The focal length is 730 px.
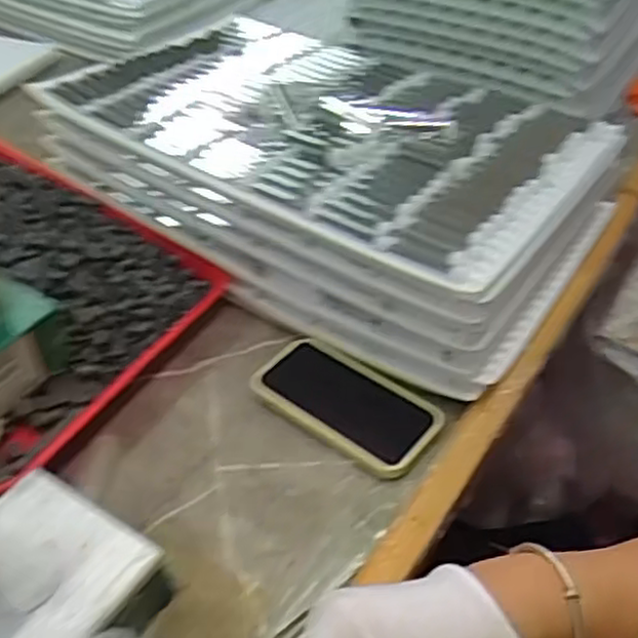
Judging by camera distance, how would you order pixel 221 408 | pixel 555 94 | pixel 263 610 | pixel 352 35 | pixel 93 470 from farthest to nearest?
pixel 352 35
pixel 555 94
pixel 221 408
pixel 93 470
pixel 263 610

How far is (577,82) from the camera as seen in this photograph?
0.829 meters

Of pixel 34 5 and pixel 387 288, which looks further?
pixel 34 5

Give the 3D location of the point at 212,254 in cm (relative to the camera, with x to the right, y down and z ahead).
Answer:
(-10.0, -6.0, 68.3)

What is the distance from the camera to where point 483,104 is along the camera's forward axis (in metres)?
0.752

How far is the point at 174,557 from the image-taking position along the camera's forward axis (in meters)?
0.509

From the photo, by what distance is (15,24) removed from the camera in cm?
117.5

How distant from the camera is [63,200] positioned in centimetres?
71.2

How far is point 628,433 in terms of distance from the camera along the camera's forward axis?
104.8 cm

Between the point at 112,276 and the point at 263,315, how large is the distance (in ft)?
0.466

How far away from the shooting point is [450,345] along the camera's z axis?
565 millimetres

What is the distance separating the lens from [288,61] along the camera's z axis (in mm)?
816

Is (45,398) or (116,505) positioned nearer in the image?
(116,505)

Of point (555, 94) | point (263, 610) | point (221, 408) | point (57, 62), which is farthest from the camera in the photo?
point (57, 62)

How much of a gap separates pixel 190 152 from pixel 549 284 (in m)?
0.356

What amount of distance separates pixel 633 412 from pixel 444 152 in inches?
21.88

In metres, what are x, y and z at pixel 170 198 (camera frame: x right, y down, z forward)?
(-0.141, -0.115, 0.689)

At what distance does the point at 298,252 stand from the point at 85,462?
0.785 feet

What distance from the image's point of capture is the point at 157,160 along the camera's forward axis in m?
0.668

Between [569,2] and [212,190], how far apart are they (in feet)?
1.467

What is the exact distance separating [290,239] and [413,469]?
21.3 centimetres

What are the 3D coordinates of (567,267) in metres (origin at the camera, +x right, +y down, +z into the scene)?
(0.241, -0.050, 0.705)

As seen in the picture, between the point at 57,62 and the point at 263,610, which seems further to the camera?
the point at 57,62
